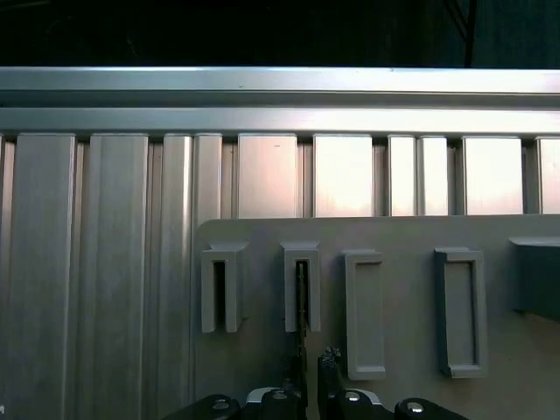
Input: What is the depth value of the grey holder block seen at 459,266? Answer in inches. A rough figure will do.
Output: ~6 inches.
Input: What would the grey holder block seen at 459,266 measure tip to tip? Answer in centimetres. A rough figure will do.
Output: ~6 centimetres.
